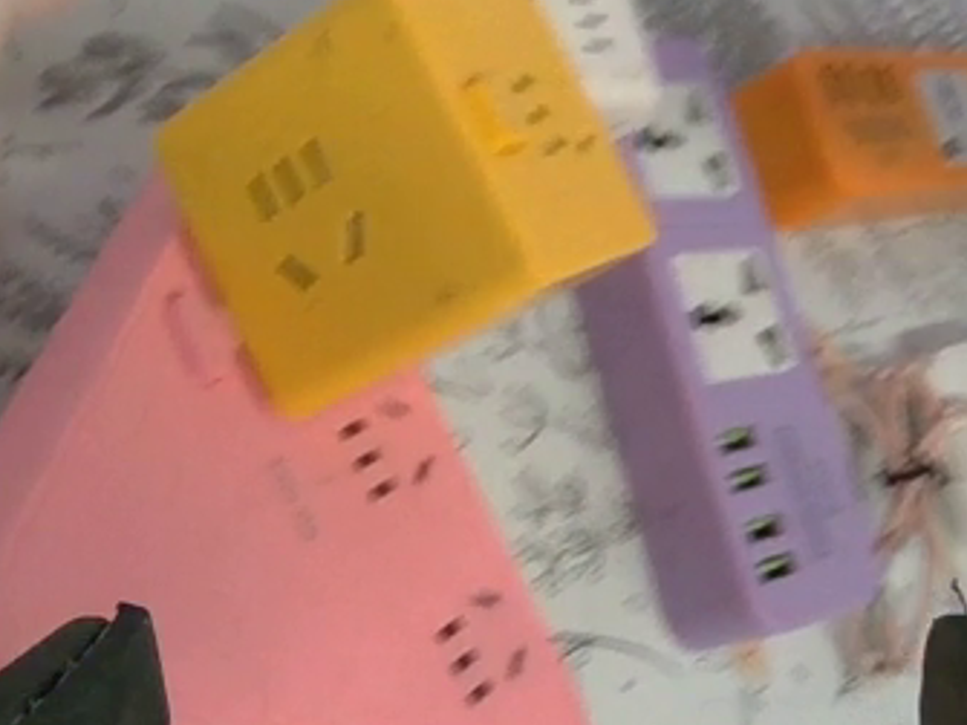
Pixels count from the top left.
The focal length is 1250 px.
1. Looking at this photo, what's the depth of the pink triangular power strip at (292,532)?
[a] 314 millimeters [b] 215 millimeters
[b]
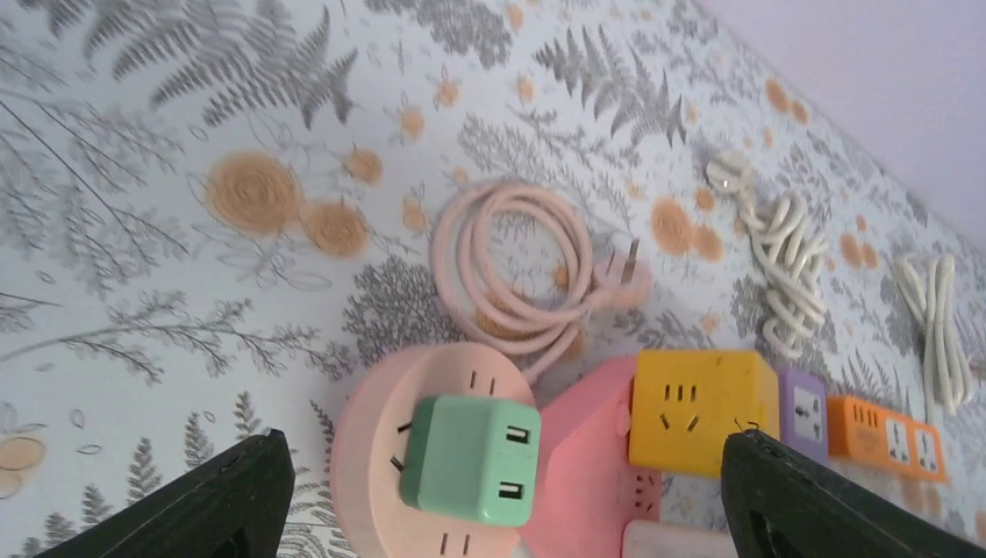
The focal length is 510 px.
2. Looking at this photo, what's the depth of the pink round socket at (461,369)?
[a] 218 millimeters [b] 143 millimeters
[a]
